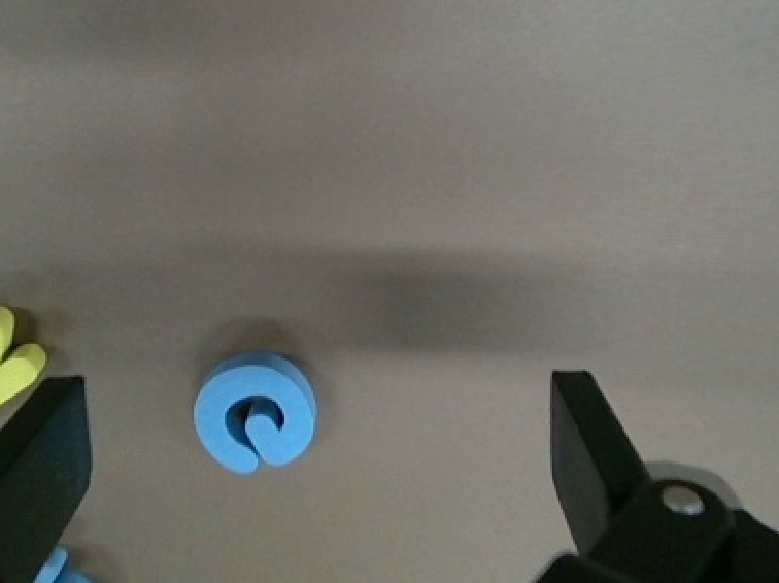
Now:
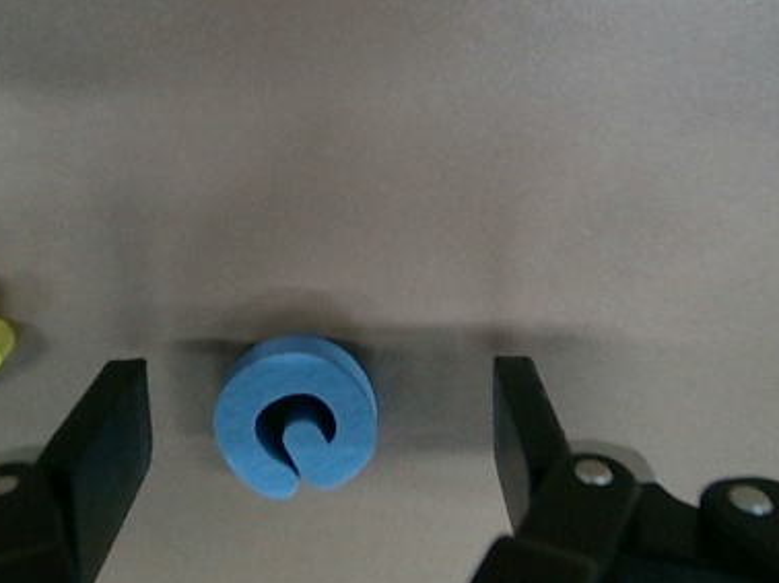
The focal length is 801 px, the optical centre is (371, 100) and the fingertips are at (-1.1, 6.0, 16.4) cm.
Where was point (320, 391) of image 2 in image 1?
[271, 393]
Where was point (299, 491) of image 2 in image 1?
[258, 467]
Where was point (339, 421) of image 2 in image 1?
[286, 414]
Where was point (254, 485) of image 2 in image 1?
[226, 463]
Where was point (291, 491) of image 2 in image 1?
[253, 467]
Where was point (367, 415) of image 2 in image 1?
[307, 409]
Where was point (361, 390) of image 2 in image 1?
[302, 391]
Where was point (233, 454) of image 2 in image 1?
[209, 441]
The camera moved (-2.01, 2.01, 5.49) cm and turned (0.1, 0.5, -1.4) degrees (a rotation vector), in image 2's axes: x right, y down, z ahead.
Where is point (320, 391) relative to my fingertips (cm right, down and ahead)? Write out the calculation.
Same point in image 1: (271, 393)
Lens distortion: small
Corrected for the turn = (271, 393) rotated by (-0.1, -0.5, 1.4) degrees = (257, 392)
Parallax in x = 257 − 320 = -63 px
Pixels from centre = 257 − 371 = -114 px
Depth = (focal length × move right − pixels from centre × move ahead) ÷ parallax = (801 × (-2.01) − (-114) × 5.49) ÷ (-63) = (-1610.01 − (-625.86)) ÷ (-63) = -984.15 ÷ (-63) = 15.6 cm
Right of the camera = (x − centre x) × depth ÷ focal length = (320 − 371) × 15.6 ÷ 801 = -1.0 cm
Down from the camera = (y − centre y) × depth ÷ focal length = (391 − 100) × 15.6 ÷ 801 = 5.7 cm
Offset = (right, down, depth) − fingertips = (-1.0, 5.7, 15.6) − (-1.1, 6.0, 16.4) = (0.1, -0.3, -0.8) cm
If I closed now, would that point be between the fingertips? yes
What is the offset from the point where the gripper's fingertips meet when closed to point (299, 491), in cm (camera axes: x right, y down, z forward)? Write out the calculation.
Same point in image 1: (258, 467)
Lens distortion: small
Corrected for the turn = (258, 467) rotated by (-0.1, -0.5, 1.4) degrees = (242, 466)
Parallax in x = 242 − 299 = -57 px
Pixels from centre = 242 − 371 = -129 px
Depth = (focal length × move right − pixels from centre × move ahead) ÷ parallax = (801 × (-2.01) − (-129) × 5.49) ÷ (-57) = (-1610.01 − (-708.21)) ÷ (-57) = -901.8 ÷ (-57) = 15.8 cm
Right of the camera = (x − centre x) × depth ÷ focal length = (299 − 371) × 15.8 ÷ 801 = -1.4 cm
Down from the camera = (y − centre y) × depth ÷ focal length = (491 − 100) × 15.8 ÷ 801 = 7.7 cm
Offset = (right, down, depth) − fingertips = (-1.4, 7.7, 15.8) − (-1.1, 6.0, 16.4) = (-0.3, 1.7, -0.6) cm
If I closed now, would that point be between the fingertips? maybe
